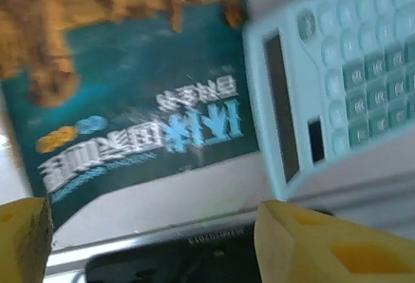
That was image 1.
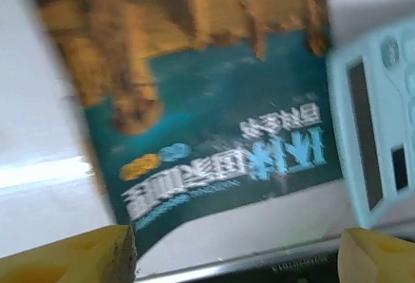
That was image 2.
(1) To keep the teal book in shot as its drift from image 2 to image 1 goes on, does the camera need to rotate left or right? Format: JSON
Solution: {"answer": "left"}
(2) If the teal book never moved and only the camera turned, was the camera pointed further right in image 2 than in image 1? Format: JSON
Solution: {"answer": "no"}
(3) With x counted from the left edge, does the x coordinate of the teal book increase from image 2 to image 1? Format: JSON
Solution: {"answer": "no"}
